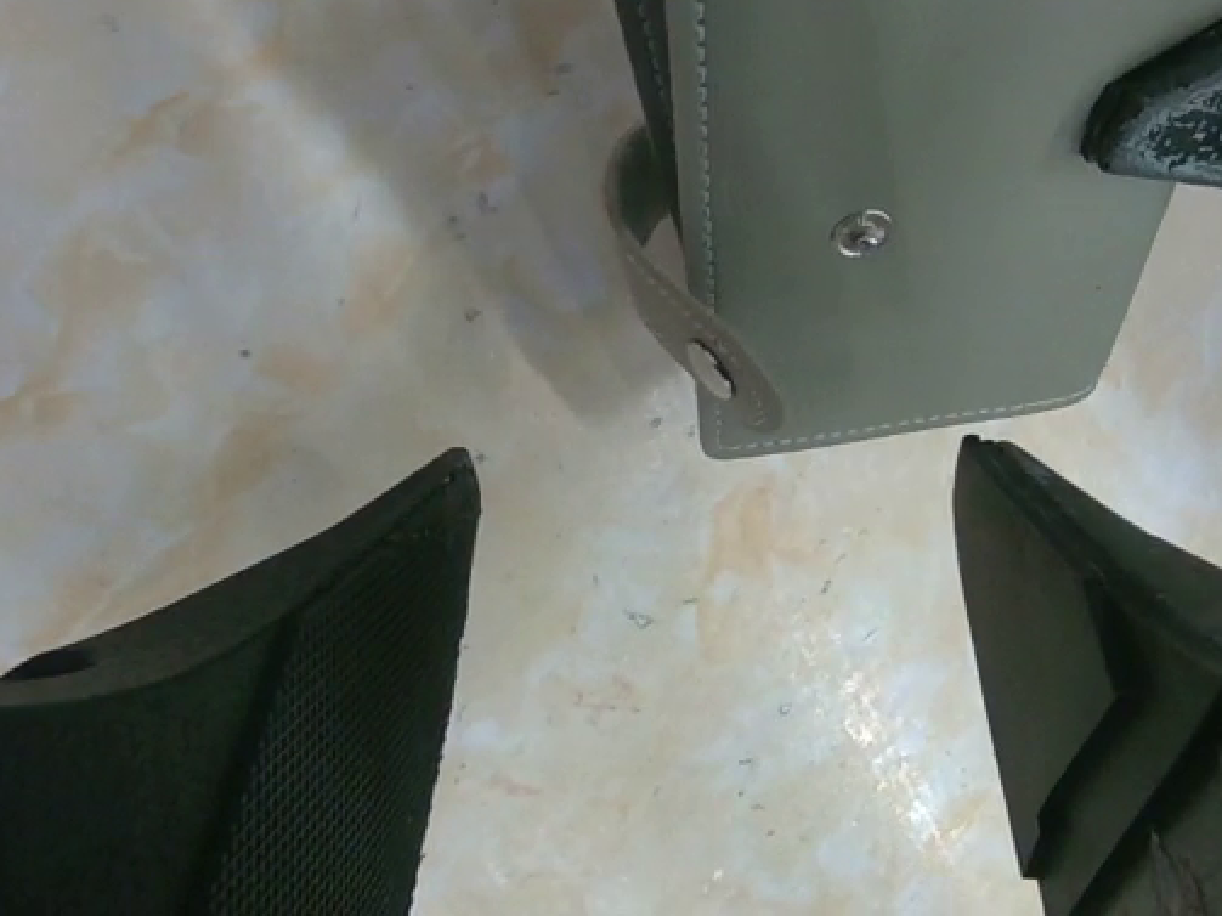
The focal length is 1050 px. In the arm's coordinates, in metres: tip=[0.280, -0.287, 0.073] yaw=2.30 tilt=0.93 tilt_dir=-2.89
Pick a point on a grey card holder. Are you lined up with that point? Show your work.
Grey card holder: pixel (909, 164)
Going straight down, the gripper lands at: (571, 415)
Gap right in the image ~ 0.015 m
Gap up in the image ~ 0.042 m
Image right, in the arm's axes = (cos(yaw), sin(yaw)) = (cos(2.30), sin(2.30)) = (-0.666, 0.746)
Image up, in the arm's axes = (-sin(yaw), cos(yaw)) = (-0.746, -0.666)
Move = gap right * image right + gap up * image up = 0.015 * (-0.666, 0.746) + 0.042 * (-0.746, -0.666) = (-0.041, -0.017) m
New position = tip + move = (0.280, -0.287) + (-0.041, -0.017) = (0.239, -0.304) m
Length of the move = sqrt((-0.041)**2 + (-0.017)**2) = 0.044 m
Lined up (within 0.02 m)? 0.044 >= 0.02, so no
